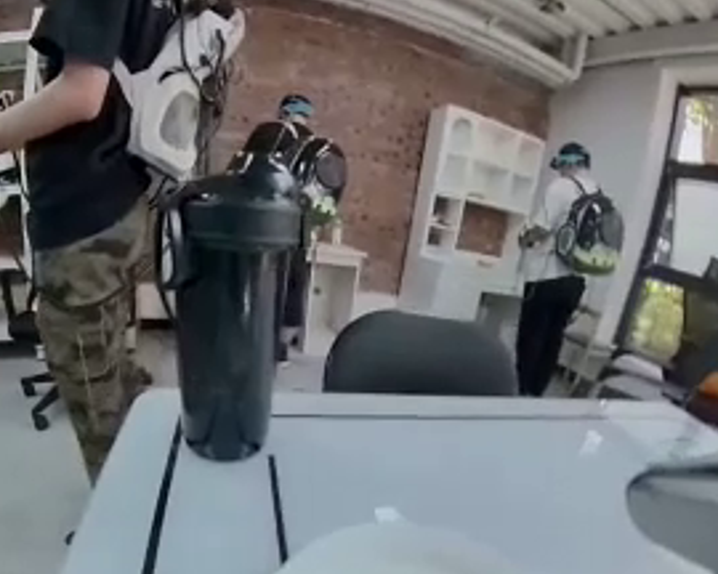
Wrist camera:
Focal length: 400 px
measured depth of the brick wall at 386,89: 315.8cm.
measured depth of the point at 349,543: 19.8cm.
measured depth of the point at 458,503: 26.6cm.
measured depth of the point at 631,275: 300.2cm.
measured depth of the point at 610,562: 21.6cm.
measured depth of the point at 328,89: 299.4cm.
